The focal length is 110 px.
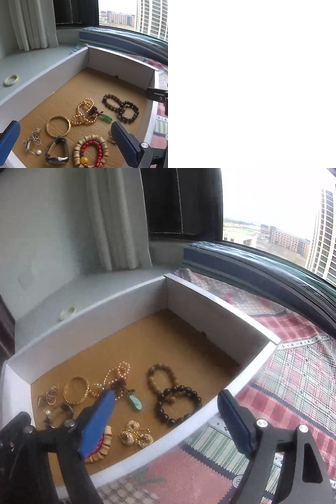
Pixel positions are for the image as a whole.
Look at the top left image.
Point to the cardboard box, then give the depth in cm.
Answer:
(34, 78), 27.5 cm

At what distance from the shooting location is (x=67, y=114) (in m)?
0.301

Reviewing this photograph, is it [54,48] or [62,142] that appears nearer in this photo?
[62,142]

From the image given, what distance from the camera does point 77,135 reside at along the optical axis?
0.824 feet

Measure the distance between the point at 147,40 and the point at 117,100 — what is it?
513 mm

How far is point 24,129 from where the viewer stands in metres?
0.248

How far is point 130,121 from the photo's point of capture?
28.5 cm

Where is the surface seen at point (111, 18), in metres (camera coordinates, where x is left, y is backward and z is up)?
(-0.229, -0.698, 0.489)

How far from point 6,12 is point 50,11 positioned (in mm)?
381

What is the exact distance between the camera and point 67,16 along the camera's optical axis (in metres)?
0.780

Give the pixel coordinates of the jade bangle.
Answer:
(12,80)

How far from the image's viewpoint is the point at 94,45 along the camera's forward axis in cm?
70.1

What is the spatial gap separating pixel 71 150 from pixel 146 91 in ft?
0.658

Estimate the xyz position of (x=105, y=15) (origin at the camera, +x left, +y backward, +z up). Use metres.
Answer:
(-0.185, -0.702, 0.513)

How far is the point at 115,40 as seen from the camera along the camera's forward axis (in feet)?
2.087

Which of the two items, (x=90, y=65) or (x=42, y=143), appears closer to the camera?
(x=42, y=143)

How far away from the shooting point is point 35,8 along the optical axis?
0.541m

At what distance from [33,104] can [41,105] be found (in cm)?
2.8

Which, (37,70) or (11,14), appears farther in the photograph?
(11,14)
